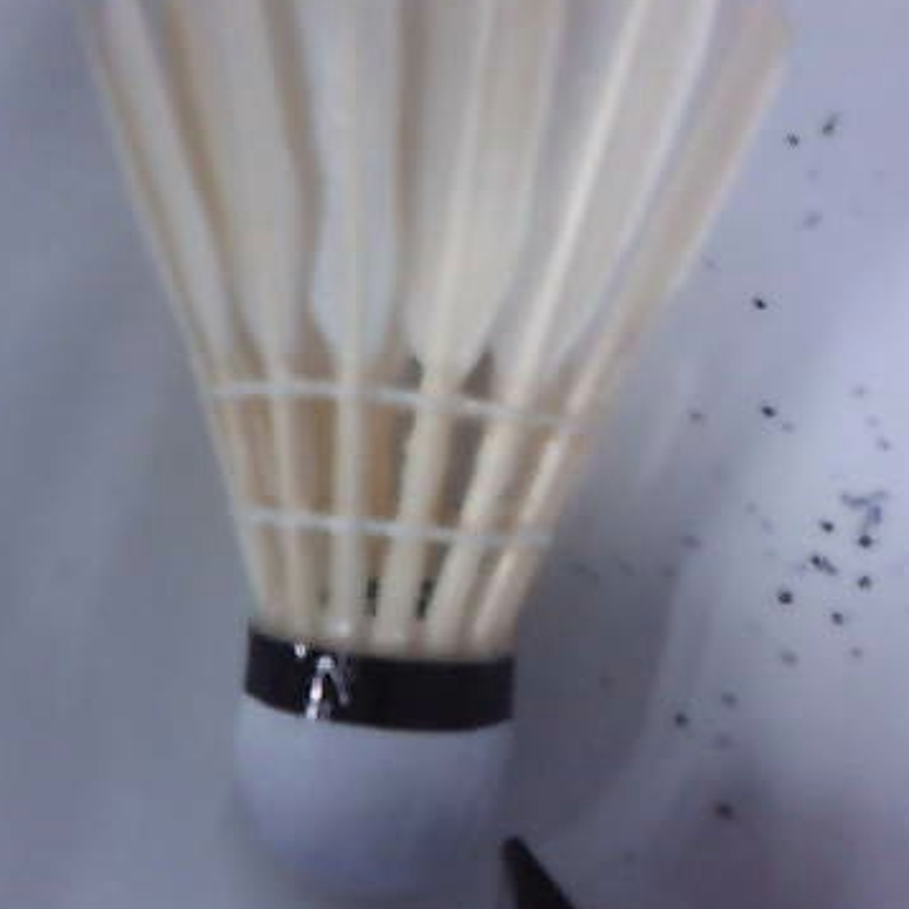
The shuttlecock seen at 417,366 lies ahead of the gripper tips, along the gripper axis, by 2.4 cm.
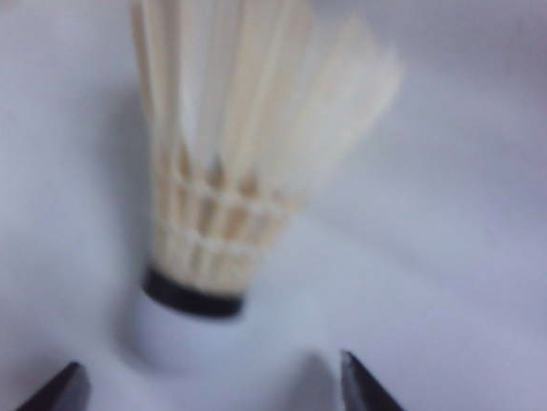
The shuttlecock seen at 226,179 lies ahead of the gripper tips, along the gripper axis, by 1.5 cm.
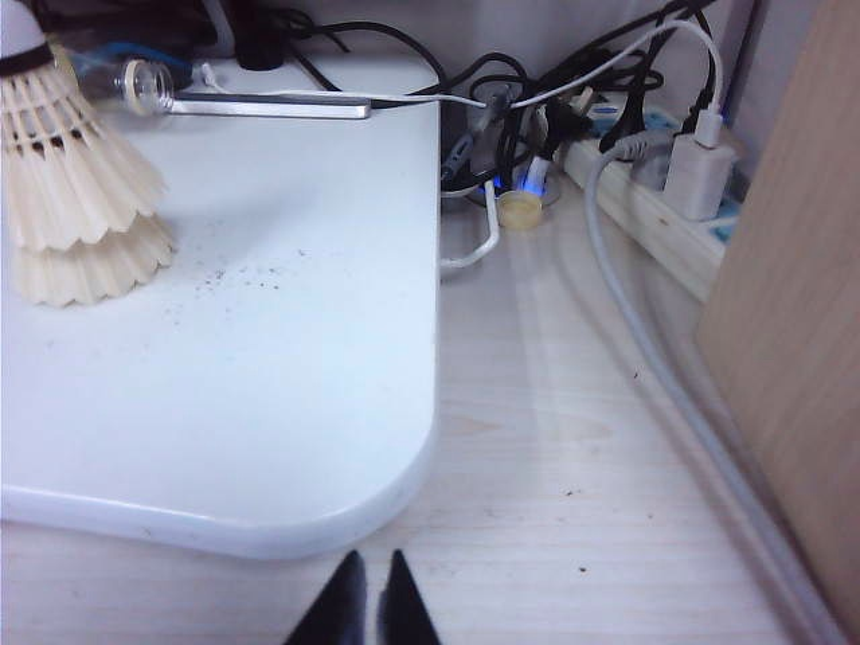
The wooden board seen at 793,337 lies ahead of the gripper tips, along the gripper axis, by 13.7 cm.
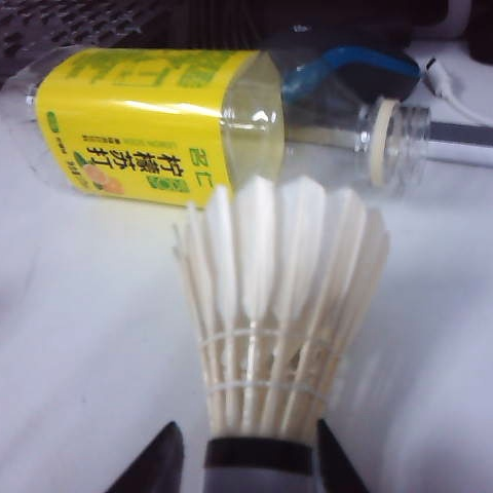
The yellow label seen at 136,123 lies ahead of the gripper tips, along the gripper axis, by 10.9 cm.
